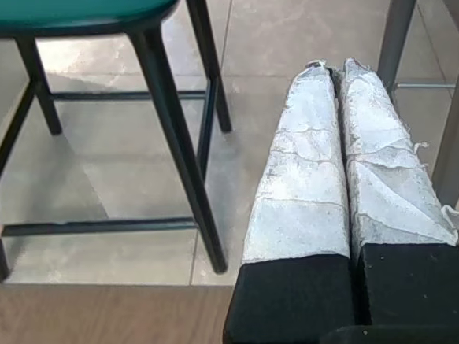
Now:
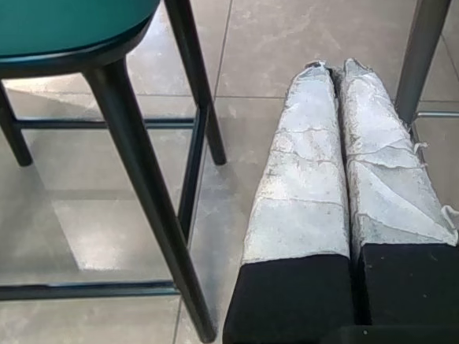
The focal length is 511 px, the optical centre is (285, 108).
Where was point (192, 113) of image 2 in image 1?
[203, 86]
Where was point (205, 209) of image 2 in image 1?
[214, 169]
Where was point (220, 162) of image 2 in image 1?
[227, 130]
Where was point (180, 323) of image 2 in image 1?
[196, 259]
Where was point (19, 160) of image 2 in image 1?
[51, 130]
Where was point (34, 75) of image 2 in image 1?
[98, 36]
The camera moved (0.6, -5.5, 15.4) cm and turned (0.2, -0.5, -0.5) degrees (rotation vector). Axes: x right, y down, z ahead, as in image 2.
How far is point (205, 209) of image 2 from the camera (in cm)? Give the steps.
Match in image 1: (214, 169)
Lens distortion: small
Corrected for the turn = (214, 169) rotated by (-0.2, 0.5, 0.5) degrees = (218, 170)
Shift in y = 170 - 209 = -39 px
Pixels from centre = 170 - 108 = 62 px
Depth = (focal length × move down - pixels from centre × move ahead) / shift = (511 × (-5.5) - 62 × 15.4) / (-39) = (-2810.5 - 954.8) / (-39) = -3765.3 / (-39) = 96.5 cm
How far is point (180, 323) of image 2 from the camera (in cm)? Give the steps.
Match in image 1: (196, 259)
Lens distortion: small
Corrected for the turn = (196, 259) rotated by (-0.2, 0.5, 0.5) degrees = (199, 260)
Shift in y = 260 - 323 = -63 px
Pixels from centre = 260 - 108 = 152 px
Depth = (focal length × move down - pixels from centre × move ahead) / shift = (511 × (-5.5) - 152 × 15.4) / (-63) = (-2810.5 - 2340.8) / (-63) = -5151.3 / (-63) = 81.8 cm
